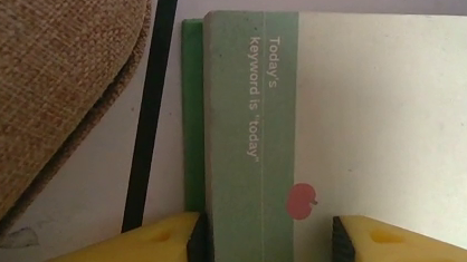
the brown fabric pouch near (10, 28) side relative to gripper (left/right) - left
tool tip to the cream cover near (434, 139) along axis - 0.012 m
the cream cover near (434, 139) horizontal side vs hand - right
